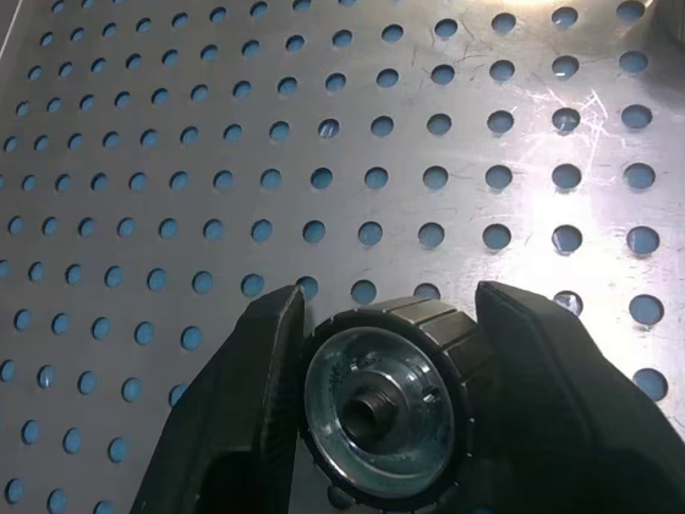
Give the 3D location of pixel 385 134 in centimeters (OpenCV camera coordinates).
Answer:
(1.1, -3.3, 12.8)

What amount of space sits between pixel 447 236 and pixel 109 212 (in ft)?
0.330

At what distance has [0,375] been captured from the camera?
0.455 feet

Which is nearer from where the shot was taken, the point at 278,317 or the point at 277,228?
the point at 278,317

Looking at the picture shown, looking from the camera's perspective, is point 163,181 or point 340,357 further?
point 163,181

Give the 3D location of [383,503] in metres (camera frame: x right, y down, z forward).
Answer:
(0.007, 0.043, 0.083)

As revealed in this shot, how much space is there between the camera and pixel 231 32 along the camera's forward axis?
0.152m

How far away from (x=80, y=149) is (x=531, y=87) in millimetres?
138

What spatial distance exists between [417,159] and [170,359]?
0.269 ft

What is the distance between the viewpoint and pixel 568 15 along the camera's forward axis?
0.409 feet

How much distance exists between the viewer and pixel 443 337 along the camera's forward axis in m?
0.086

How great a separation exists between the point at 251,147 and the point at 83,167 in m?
0.059

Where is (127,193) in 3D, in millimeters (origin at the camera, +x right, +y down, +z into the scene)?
(-66, -19, 144)

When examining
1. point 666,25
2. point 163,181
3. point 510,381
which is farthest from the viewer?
point 163,181

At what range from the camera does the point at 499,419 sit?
0.093m

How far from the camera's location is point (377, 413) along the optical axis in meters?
0.081

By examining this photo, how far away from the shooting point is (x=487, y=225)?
4.44 inches

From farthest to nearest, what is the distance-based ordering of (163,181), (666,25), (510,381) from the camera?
(163,181) → (666,25) → (510,381)

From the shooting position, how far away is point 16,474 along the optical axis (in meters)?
0.127

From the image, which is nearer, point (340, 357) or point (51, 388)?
point (340, 357)

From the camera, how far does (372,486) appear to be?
85 millimetres

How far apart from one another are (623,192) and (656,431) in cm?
6.3

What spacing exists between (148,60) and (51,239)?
67mm
